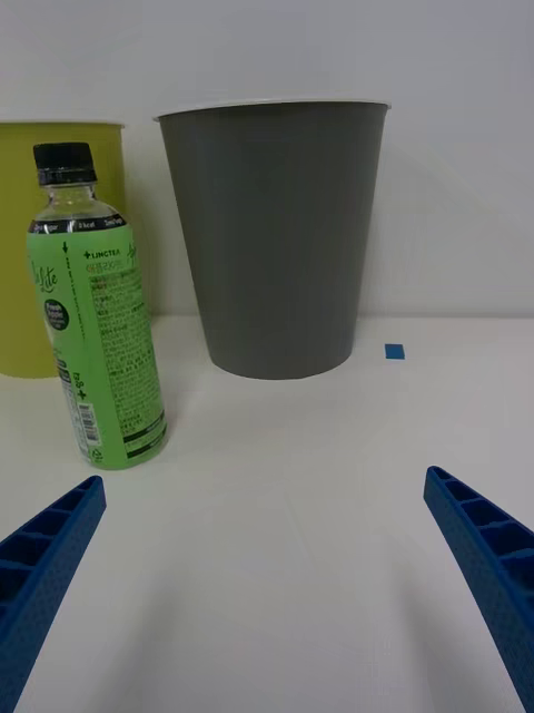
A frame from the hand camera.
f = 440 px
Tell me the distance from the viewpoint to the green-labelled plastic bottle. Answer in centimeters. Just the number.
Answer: 25.8
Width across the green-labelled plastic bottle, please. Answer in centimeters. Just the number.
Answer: 6.0
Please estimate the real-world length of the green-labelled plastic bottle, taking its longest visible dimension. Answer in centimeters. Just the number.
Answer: 20.6
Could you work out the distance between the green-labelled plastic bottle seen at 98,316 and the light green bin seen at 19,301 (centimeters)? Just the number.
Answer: 20.1
